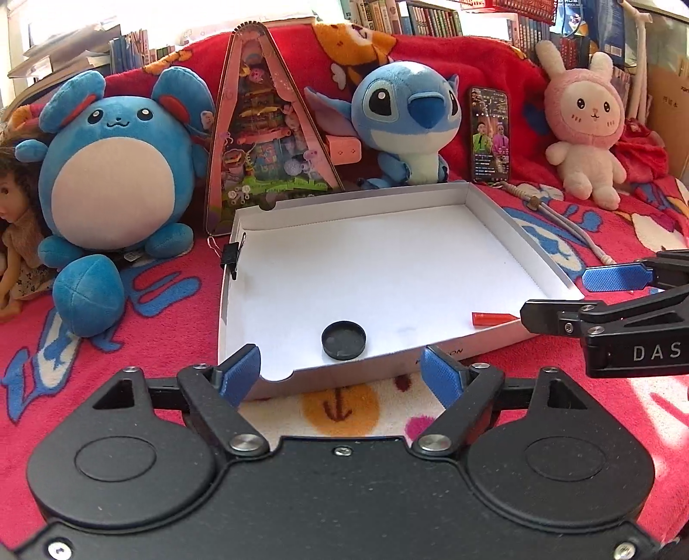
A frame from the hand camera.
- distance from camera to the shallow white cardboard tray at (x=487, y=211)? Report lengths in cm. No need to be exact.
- The depth is 36 centimeters.
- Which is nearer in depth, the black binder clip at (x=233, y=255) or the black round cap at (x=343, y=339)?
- The black round cap.
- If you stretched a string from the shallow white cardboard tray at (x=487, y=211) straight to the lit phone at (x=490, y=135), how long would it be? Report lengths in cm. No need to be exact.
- That's roughly 19 centimeters.
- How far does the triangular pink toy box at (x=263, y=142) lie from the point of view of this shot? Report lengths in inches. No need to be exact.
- About 13 inches.
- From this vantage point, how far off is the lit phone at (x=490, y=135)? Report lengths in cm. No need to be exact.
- Roughly 46 centimeters.
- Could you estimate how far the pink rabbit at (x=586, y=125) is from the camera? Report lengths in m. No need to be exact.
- I'd say 0.39 meters.
